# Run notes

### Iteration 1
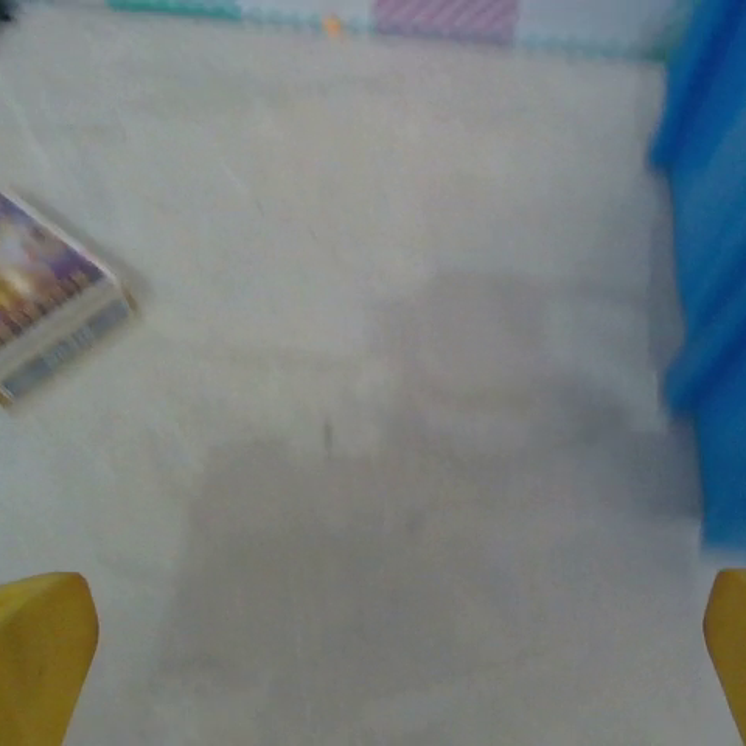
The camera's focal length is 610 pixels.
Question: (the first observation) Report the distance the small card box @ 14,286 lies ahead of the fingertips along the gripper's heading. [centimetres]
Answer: Roughly 14.3cm.


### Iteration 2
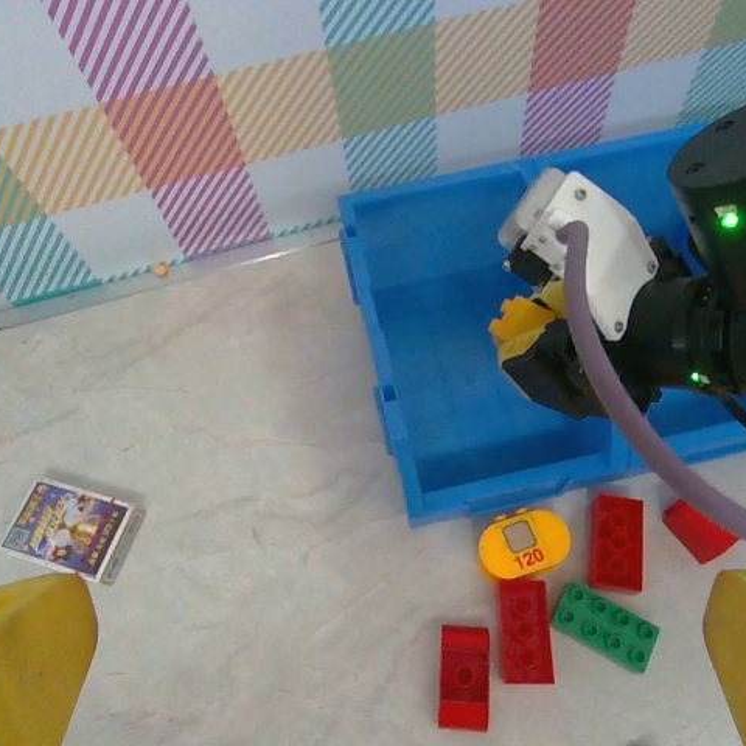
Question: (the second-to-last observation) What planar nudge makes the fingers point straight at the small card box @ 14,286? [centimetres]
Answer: 13.7cm to the left / 0.5cm up.


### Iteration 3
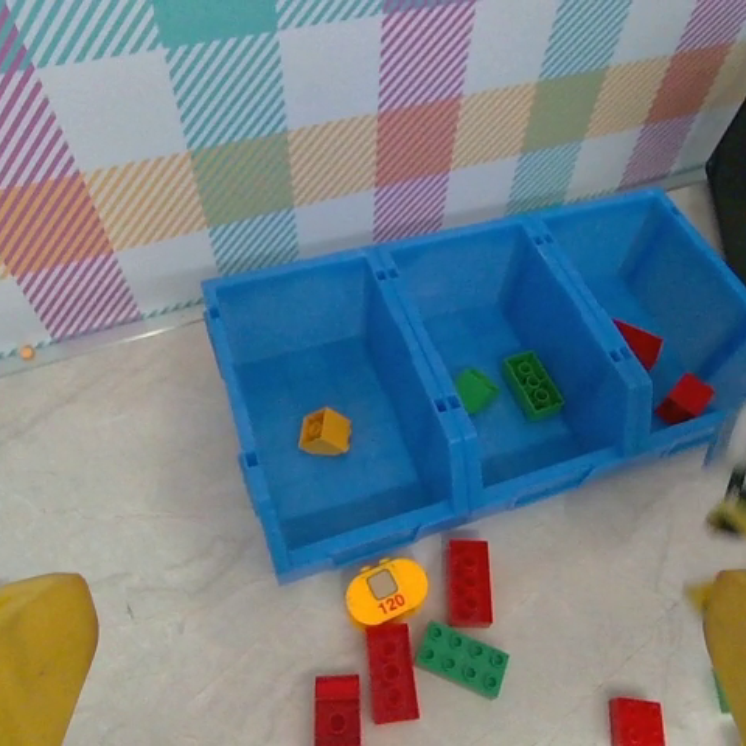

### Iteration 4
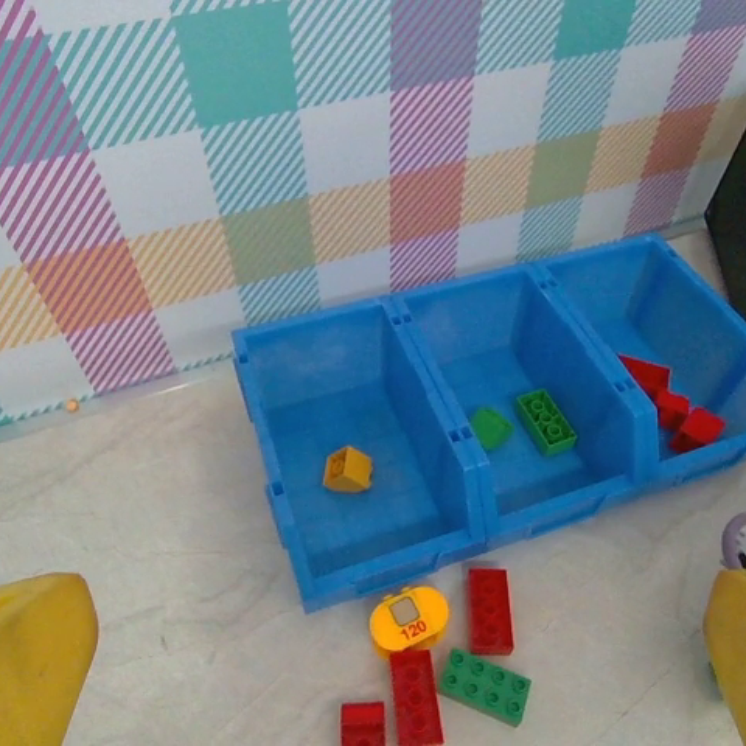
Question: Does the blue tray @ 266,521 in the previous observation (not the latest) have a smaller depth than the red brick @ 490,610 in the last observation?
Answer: Yes.

